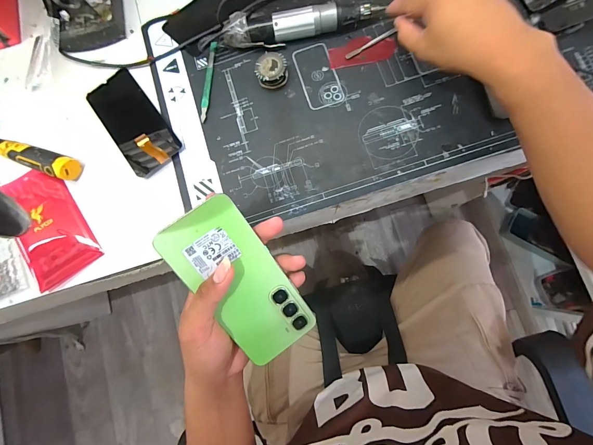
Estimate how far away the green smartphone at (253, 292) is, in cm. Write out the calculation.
Edges: (185, 214), (286, 348)
Real span parallel to the image plane ≈ 15.7 cm
Apparent span = √((286 − 185)² + (348 − 214)²) = 168 px
Focal length ≈ 290 px
Distance from the camera = focal length × real span / apparent span = 290 × 15.7 / 168 = 27.1 cm
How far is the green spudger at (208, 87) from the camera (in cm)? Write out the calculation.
Edges: (213, 41), (202, 124)
Real span parallel to the image plane ≈ 11.3 cm
Apparent span = √((213 − 202)² + (124 − 41)²) = 84 px
Distance from the camera = focal length × real span / apparent span = 290 × 11.3 / 84 = 39.0 cm
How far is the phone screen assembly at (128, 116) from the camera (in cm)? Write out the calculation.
Edges: (105, 82), (163, 165)
Real span parallel to the image plane ≈ 13.0 cm
Apparent span = √((163 − 105)² + (165 − 82)²) = 101 px
Distance from the camera = focal length × real span / apparent span = 290 × 13.0 / 101 = 37.3 cm
